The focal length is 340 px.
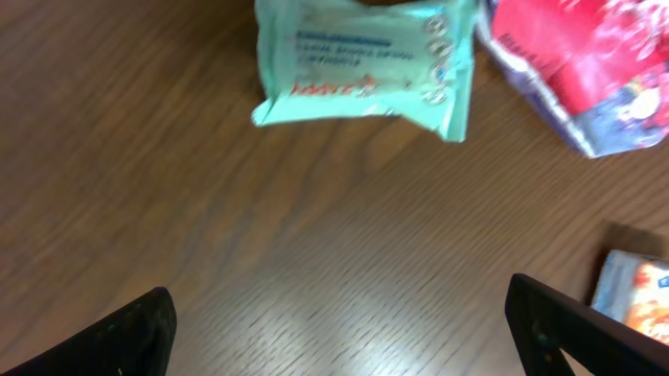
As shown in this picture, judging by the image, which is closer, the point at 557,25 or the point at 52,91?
the point at 557,25

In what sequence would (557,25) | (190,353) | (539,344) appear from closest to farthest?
(539,344) < (557,25) < (190,353)

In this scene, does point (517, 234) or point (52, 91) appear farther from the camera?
point (517, 234)

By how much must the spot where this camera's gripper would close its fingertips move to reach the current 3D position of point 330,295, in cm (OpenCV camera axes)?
(0.0, 3.7, 13.1)

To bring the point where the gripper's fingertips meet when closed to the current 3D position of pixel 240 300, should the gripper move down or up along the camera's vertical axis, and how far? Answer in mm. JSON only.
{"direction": "down", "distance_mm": 39}

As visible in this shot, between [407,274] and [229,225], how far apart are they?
4.80 inches

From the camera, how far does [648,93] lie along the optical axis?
17.2 cm

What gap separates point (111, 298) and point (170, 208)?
0.069m

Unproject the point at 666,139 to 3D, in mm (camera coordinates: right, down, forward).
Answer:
(237, -33, 238)

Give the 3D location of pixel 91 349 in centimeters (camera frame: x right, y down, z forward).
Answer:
(-4.6, 3.1, 6.5)

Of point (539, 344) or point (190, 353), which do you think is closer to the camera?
point (539, 344)

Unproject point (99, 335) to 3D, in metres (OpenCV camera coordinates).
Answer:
(-0.047, 0.030, 0.068)

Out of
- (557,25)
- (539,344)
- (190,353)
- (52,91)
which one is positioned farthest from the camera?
(190,353)

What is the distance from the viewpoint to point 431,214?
22.7cm

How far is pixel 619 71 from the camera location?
169mm

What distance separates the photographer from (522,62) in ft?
0.621

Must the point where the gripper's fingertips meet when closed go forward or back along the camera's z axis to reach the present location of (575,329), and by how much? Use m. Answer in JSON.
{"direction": "back", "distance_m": 0.025}

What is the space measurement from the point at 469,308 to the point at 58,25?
0.312 metres

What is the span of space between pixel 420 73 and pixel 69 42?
19.9 cm

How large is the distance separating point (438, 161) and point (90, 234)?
223 millimetres

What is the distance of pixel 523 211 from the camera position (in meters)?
0.234

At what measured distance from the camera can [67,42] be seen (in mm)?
192

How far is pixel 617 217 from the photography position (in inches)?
9.50

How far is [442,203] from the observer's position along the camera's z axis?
227 millimetres

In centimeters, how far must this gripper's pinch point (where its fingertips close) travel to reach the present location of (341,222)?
12.7

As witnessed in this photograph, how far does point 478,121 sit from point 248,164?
152mm

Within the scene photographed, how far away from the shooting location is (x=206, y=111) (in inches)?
8.04
